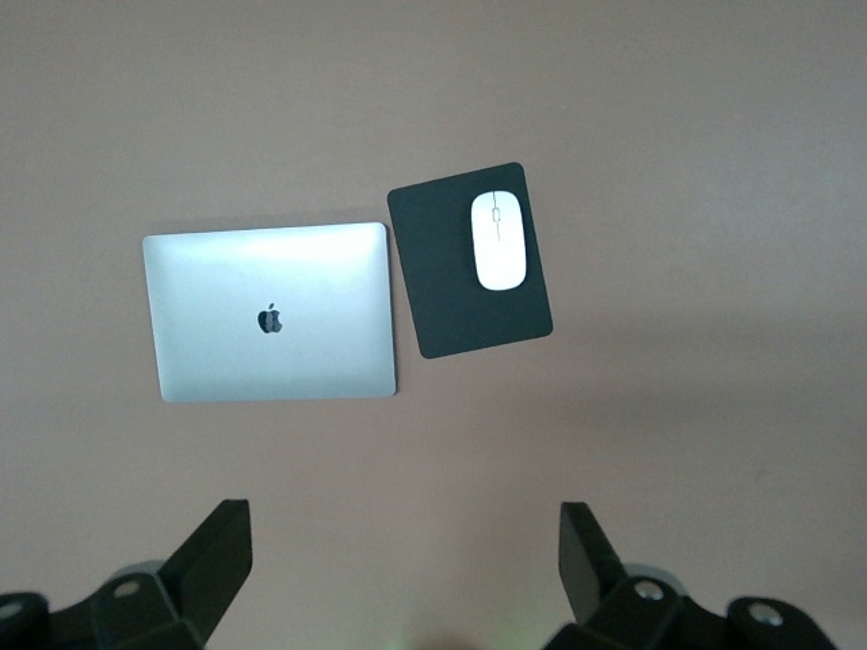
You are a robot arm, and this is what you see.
Input: Pick the larger one by real-world size: the laptop or the white mouse.
A) the laptop B) the white mouse
Output: A) the laptop
Input: Left or right: which way does the white mouse travel to reach the laptop in this shot?
A) right B) left
Output: B) left
